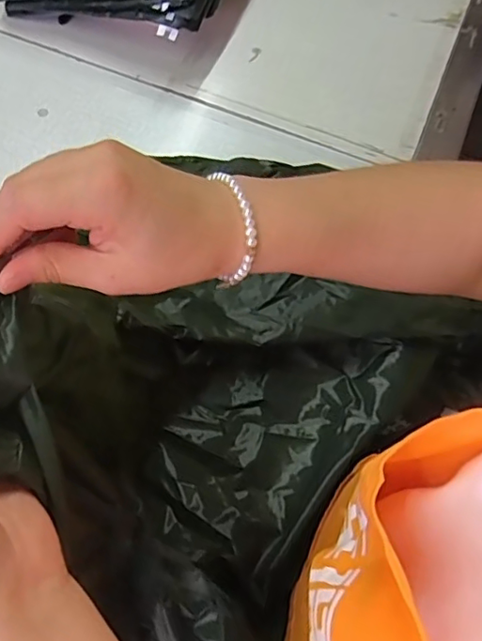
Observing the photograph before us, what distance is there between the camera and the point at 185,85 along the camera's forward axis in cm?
73.5

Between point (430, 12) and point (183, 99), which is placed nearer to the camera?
point (183, 99)

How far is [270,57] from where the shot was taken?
2.548 feet

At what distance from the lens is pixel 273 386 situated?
57.9 centimetres

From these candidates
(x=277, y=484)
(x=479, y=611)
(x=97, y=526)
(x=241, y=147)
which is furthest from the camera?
(x=241, y=147)

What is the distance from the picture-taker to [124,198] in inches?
8.68

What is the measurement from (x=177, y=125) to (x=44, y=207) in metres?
0.544

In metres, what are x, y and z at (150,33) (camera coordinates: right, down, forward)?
(-0.130, -0.410, 0.750)

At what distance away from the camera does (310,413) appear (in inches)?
22.57

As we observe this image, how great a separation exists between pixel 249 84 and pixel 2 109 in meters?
0.336

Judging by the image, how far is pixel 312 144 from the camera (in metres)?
0.721

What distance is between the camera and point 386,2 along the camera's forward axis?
859 mm

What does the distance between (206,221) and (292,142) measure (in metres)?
0.512

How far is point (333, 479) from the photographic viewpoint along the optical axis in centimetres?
52.0

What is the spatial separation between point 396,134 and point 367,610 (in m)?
0.628

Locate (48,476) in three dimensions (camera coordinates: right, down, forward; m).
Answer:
(-0.091, 0.072, 0.249)

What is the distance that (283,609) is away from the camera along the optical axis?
474 millimetres

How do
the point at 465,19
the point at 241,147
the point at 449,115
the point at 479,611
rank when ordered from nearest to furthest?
the point at 479,611 → the point at 241,147 → the point at 449,115 → the point at 465,19

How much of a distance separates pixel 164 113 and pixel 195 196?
52.2 centimetres

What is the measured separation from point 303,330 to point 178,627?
281 millimetres

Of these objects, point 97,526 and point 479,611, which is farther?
point 97,526

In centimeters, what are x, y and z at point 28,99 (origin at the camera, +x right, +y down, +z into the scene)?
(-29.0, -30.2, 69.7)

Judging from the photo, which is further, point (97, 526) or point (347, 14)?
point (347, 14)
